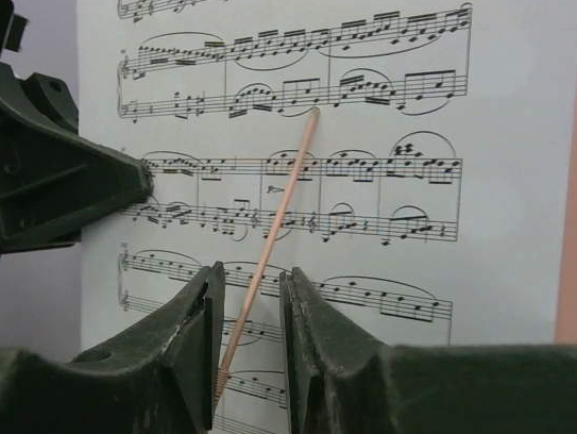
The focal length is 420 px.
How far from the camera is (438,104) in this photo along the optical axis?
0.445ft

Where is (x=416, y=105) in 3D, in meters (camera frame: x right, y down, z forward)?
(0.042, -0.036, 0.139)

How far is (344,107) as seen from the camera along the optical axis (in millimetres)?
149

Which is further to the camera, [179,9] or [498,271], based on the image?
[179,9]

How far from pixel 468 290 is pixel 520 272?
0.016 m

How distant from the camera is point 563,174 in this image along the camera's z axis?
0.124 metres

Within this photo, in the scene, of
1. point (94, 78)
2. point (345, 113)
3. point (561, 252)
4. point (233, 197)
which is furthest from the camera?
point (94, 78)

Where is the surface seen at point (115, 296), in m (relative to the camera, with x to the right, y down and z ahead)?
(-0.088, 0.040, 0.207)

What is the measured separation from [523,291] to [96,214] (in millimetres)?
179

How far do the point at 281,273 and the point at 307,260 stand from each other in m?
0.012

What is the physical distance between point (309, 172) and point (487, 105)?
0.204 ft

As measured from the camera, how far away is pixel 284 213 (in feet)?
0.526

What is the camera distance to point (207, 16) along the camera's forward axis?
6.81 inches

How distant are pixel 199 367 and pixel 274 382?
68 millimetres

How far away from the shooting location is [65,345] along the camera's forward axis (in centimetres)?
72.6

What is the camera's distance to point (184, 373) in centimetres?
8.6

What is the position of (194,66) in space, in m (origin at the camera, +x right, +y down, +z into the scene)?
(-0.040, -0.065, 0.177)

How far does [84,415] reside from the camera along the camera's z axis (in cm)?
4.6

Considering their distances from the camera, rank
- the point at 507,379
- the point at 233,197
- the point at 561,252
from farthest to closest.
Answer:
the point at 233,197, the point at 561,252, the point at 507,379

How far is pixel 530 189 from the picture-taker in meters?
0.127

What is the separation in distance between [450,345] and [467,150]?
65 millimetres

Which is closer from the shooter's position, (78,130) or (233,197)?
(233,197)
